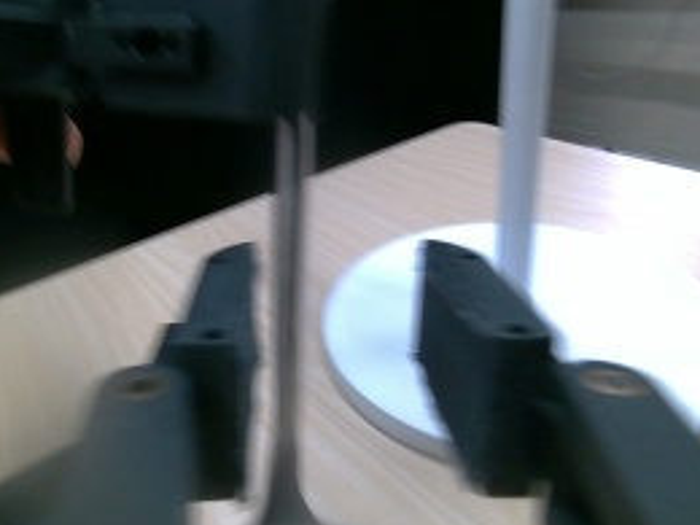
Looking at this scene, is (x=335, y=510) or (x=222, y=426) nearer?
(x=222, y=426)

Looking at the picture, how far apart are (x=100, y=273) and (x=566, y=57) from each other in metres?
1.459

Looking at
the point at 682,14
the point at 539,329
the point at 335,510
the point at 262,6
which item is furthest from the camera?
the point at 682,14

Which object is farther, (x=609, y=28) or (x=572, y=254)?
(x=609, y=28)

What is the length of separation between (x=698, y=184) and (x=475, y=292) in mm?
458

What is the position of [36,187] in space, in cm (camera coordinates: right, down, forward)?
(-9.6, -2.3, 16.9)

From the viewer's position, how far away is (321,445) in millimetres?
274

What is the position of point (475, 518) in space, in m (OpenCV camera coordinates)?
(0.048, 0.100, 0.237)

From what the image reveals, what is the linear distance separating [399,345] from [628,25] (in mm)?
1416

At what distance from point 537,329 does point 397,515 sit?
7.41 inches

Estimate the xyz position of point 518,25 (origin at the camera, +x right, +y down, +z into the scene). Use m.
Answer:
(0.071, -0.101, 0.255)

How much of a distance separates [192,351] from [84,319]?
0.350 meters

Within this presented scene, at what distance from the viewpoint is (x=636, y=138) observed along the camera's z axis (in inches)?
59.87

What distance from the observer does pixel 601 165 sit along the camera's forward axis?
51.9cm

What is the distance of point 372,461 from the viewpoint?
0.264 metres

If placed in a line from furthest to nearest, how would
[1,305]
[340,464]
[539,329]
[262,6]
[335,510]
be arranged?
1. [1,305]
2. [340,464]
3. [335,510]
4. [262,6]
5. [539,329]

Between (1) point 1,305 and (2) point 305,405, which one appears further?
(1) point 1,305

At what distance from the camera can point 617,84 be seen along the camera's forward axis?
1.506 m

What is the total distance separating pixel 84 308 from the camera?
0.396 m

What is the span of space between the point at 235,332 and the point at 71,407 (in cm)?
27.9

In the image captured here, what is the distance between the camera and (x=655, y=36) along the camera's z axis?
1403 millimetres

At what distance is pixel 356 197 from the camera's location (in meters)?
0.513

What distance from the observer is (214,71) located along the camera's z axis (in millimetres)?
106
